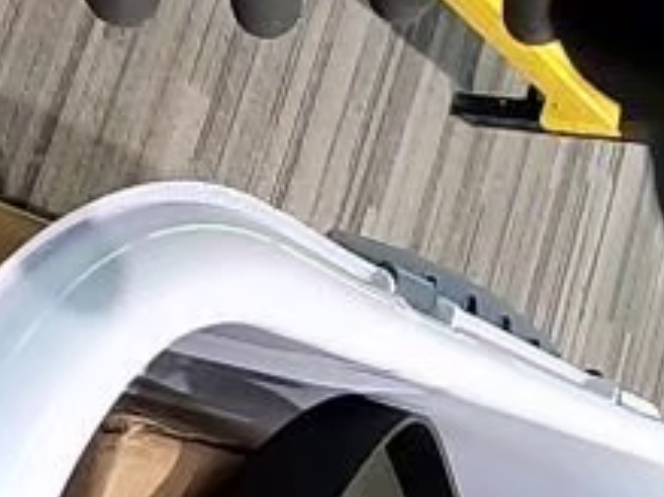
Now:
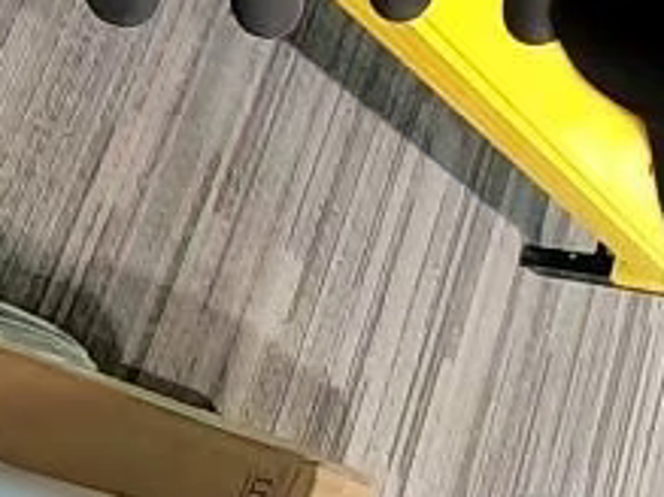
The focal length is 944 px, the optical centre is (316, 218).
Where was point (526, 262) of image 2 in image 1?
[457, 111]
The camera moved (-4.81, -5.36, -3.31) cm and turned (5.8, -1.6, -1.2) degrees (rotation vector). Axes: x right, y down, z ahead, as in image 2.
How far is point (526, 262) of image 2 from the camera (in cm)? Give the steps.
In image 1: (457, 111)
Lens distortion: small
Without the rotation = (457, 111) rotated by (-5.8, 1.6, 1.2) degrees = (484, 210)
Parallax in y = 210 - 262 = -52 px
Pixels from centre = 210 - 218 = -8 px
Depth = (focal length * move down - pixels from centre * move ahead) / parallax = (944 * (-5.36) - (-8) * (-3.31)) / (-52) = (-5059.84 - 26.48) / (-52) = -5086.32 / (-52) = 97.8 cm
